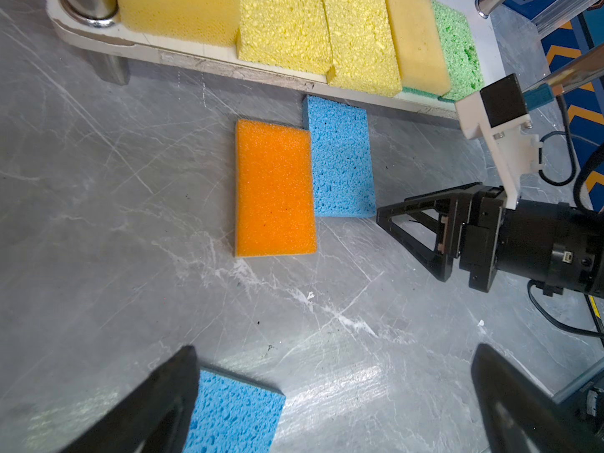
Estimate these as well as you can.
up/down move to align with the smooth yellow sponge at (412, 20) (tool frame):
0.115 meters up.
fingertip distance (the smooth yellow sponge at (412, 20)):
0.320 meters.
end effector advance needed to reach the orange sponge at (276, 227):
0.148 meters.
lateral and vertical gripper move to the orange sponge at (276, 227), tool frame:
0.050 meters left, then 0.041 meters down.
